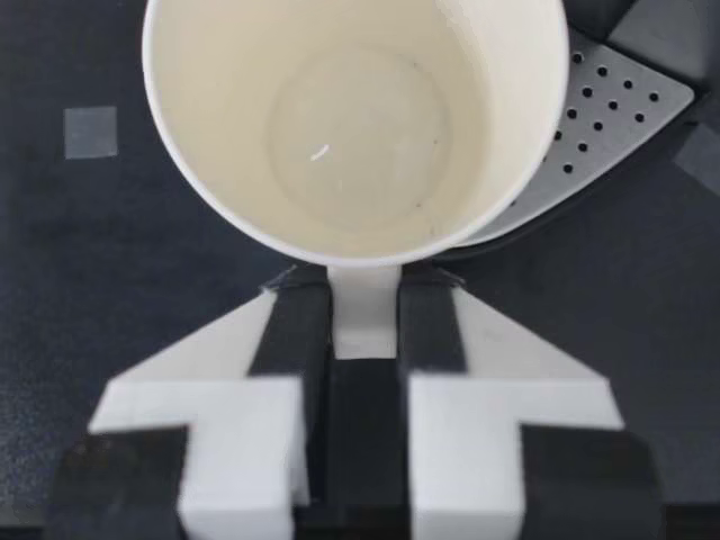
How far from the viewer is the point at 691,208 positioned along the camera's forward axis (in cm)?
26.1

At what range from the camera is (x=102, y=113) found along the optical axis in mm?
262

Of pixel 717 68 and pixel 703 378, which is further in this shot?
pixel 703 378

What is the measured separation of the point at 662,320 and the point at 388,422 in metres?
0.10

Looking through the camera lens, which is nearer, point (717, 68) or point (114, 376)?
point (717, 68)

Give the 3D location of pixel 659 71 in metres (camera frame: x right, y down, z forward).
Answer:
(0.100, -0.069, 0.235)

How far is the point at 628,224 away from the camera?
0.26 m

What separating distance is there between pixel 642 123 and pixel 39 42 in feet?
0.71

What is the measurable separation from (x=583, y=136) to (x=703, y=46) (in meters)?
0.04

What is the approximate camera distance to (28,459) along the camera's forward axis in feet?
0.81

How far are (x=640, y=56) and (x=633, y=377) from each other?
0.360 ft

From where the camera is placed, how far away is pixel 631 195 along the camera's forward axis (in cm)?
26.2

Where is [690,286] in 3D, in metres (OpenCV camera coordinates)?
(0.120, 0.002, 0.258)

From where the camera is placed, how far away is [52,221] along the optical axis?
0.842ft

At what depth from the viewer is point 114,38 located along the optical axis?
0.27 metres

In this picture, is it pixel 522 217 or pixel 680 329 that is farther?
pixel 680 329

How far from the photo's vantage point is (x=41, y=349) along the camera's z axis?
25.2 cm

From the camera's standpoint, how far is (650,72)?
0.23m

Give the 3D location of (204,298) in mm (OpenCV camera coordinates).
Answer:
(-54, 6, 255)

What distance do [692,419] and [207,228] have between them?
18.5cm

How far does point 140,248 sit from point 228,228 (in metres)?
0.03
